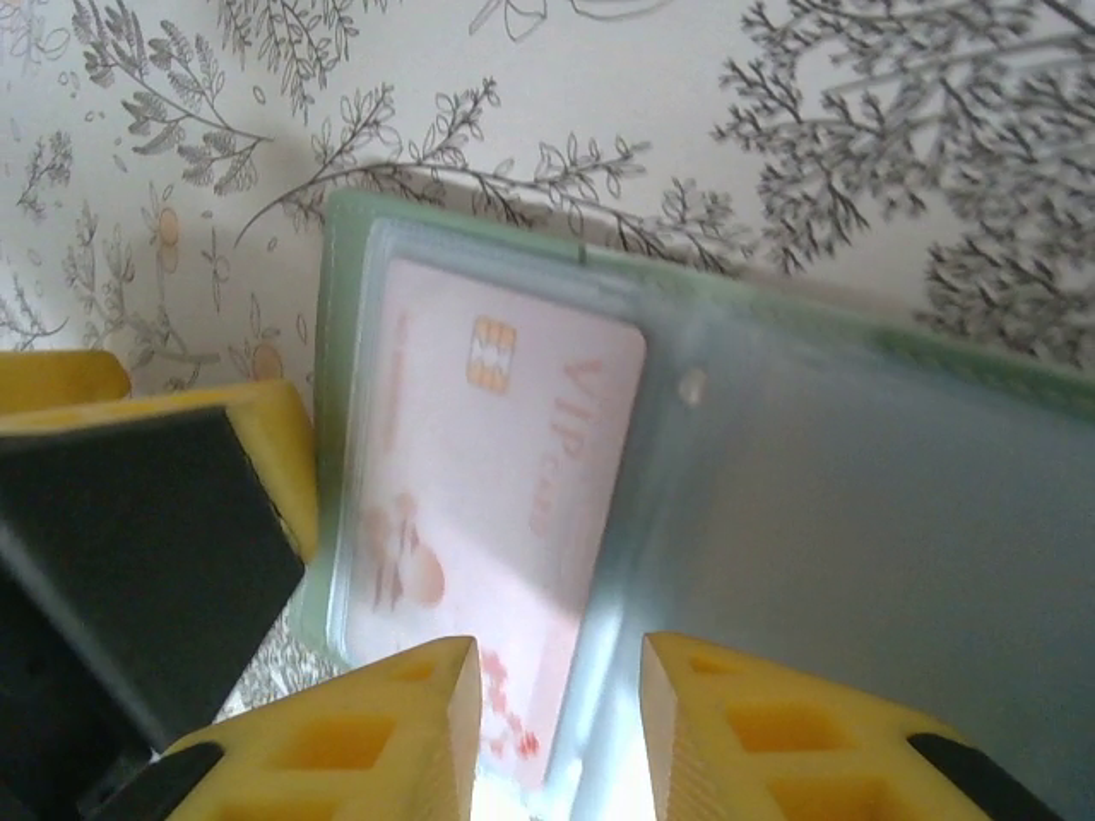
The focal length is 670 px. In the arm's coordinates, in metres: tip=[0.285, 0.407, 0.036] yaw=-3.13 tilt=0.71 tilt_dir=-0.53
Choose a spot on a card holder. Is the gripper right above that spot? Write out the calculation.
Card holder: pixel (822, 513)
Where the gripper would land: (631, 617)
Offset right in the image ≈ 0.030 m
Offset up in the image ≈ 0.022 m
Image right, in the arm's axes = (cos(yaw), sin(yaw)) = (cos(-3.13), sin(-3.13)) = (-1.000, -0.012)
Image up, in the arm's axes = (-sin(yaw), cos(yaw)) = (0.012, -1.000)
Move = offset right * image right + offset up * image up = 0.030 * (-1.000, -0.012) + 0.022 * (0.012, -1.000) = (-0.030, -0.022) m
Target = tip + move = (0.285, 0.407) + (-0.030, -0.022) = (0.255, 0.385) m
Length of the move = sqrt((-0.030)^2 + (-0.022)^2) = 0.037 m
Lined up (within 0.02 m)? 0.037 >= 0.02, so no
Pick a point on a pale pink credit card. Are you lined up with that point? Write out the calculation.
Pale pink credit card: pixel (488, 471)
Where the gripper would land: (631, 617)
Offset right in the image ≈ -0.029 m
Offset up in the image ≈ 0.022 m
Image right, in the arm's axes = (cos(yaw), sin(yaw)) = (cos(-3.13), sin(-3.13)) = (-1.000, -0.012)
Image up, in the arm's axes = (-sin(yaw), cos(yaw)) = (0.012, -1.000)
Move = offset right * image right + offset up * image up = -0.029 * (-1.000, -0.012) + 0.022 * (0.012, -1.000) = (0.029, -0.022) m
Target = tip + move = (0.285, 0.407) + (0.029, -0.022) = (0.314, 0.385) m
Length of the move = sqrt(0.029^2 + (-0.022)^2) = 0.036 m
Lined up (within 0.02 m)? 0.036 >= 0.02, so no
